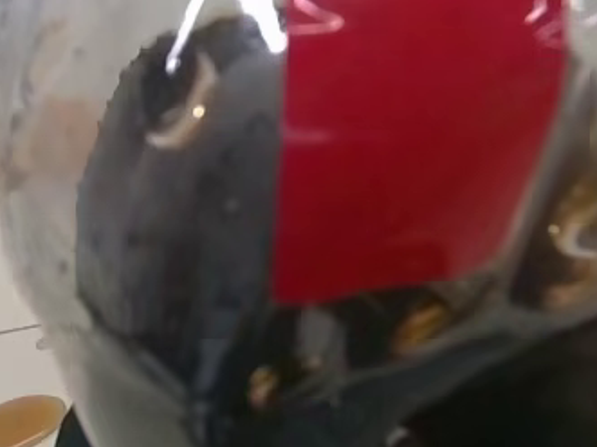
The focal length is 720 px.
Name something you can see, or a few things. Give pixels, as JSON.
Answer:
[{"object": "bottle", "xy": [386, 123]}, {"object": "small puddle", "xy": [13, 424]}]

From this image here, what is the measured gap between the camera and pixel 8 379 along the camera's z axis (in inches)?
7.37

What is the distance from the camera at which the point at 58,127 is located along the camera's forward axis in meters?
0.16

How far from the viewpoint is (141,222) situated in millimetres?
139

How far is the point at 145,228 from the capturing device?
138 millimetres
